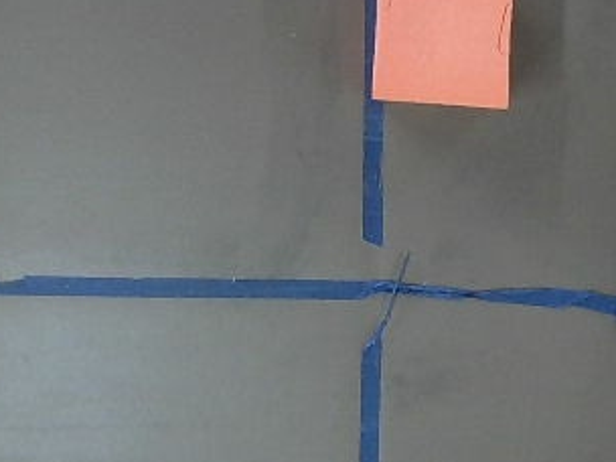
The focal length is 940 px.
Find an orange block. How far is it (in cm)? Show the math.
Location: (440, 5)
Edge pixels: (377, 25), (509, 33)
Size in the image = sqrt((509 - 377)**2 + (33 - 25)**2) = 132 px
True size ~ 5.7 cm
Distance = focal length * true size / size in the image = 940 * 5.7 / 132 = 40.6 cm
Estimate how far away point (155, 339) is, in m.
0.478
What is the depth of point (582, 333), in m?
0.486
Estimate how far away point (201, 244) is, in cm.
47.1
